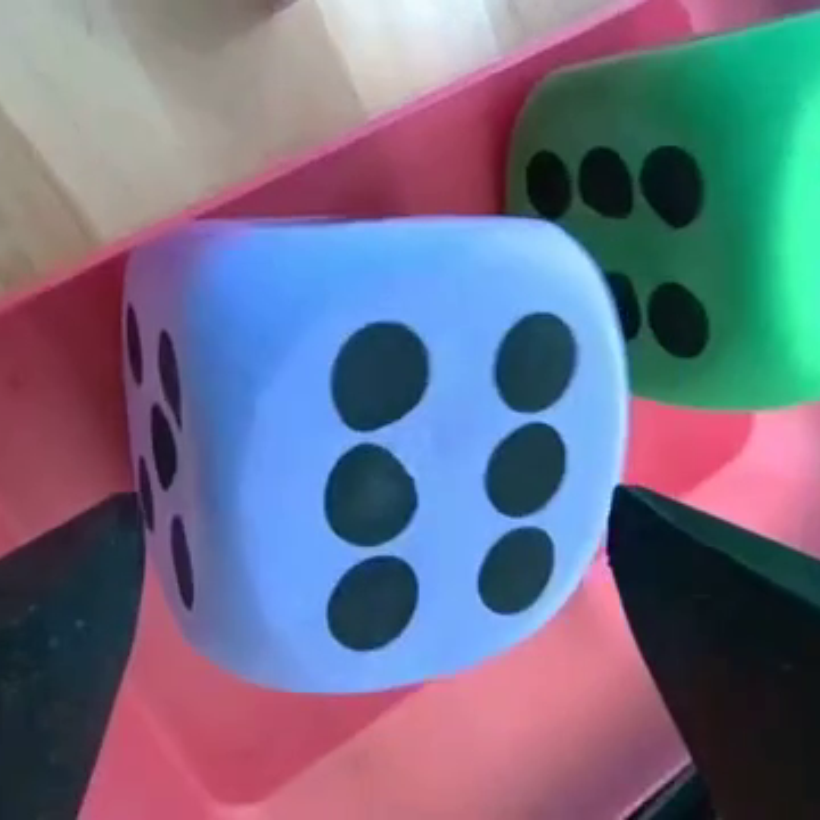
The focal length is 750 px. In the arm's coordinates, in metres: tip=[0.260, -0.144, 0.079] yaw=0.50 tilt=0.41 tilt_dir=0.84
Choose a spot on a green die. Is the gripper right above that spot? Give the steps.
Green die: at (761, 194)
Going straight down, the gripper lands at: (232, 403)
Offset right in the picture ≈ 0.078 m
Offset up in the picture ≈ 0.049 m
Picture right, in the arm's axes = (cos(yaw), sin(yaw)) = (cos(0.50), sin(0.50)) = (0.878, 0.479)
Picture up, in the arm's axes = (-sin(yaw), cos(yaw)) = (-0.479, 0.878)
Move = offset right × picture right + offset up × picture up = 0.078 × (0.878, 0.479) + 0.049 × (-0.479, 0.878) = (0.045, 0.080) m
New position = tip + move = (0.260, -0.144) + (0.045, 0.080) = (0.305, -0.064) m
Distance to move = √(0.045² + 0.080²) = 0.092 m
Lined up (within 0.02 m)? 0.092 ≥ 0.02, so no
